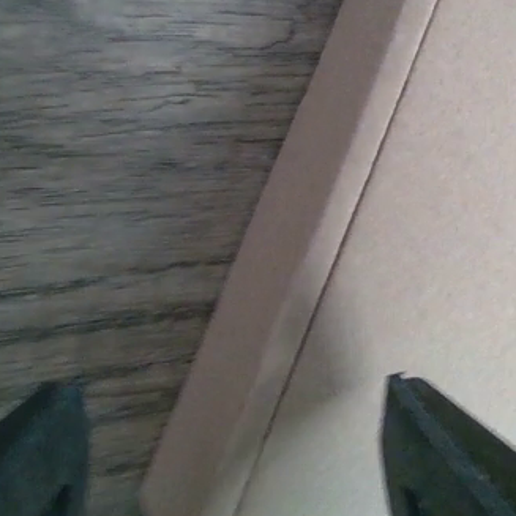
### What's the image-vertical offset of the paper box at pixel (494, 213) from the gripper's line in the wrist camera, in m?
0.019 m up

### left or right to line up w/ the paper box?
right

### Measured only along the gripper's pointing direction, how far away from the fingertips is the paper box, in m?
0.031 m

